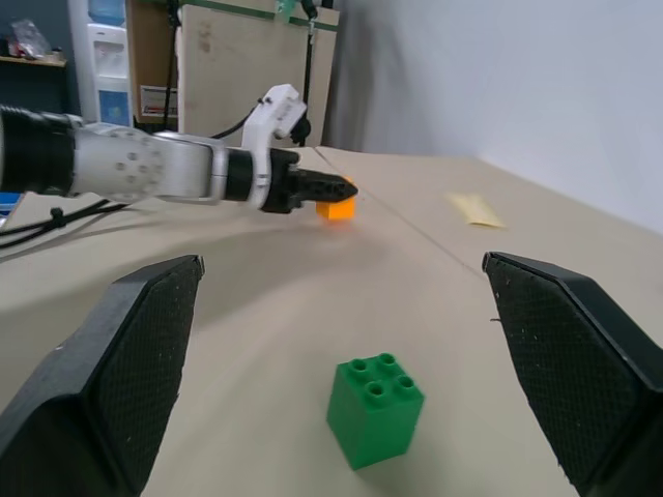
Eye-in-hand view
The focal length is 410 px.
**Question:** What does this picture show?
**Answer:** A view between two dark gripper fingers shows a green toy block on a table, with another robot arm reaching to an orange block behind it.

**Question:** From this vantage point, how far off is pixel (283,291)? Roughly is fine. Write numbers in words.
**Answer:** thirty-one centimetres

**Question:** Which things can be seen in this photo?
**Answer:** A green block, an orange block, a robot arm, two dark gripper fingers, black cables, a yellowish flat piece and a water dispenser are in view.

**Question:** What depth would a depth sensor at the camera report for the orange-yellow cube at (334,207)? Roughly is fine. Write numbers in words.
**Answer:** forty-four centimetres

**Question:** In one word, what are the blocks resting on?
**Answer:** Table

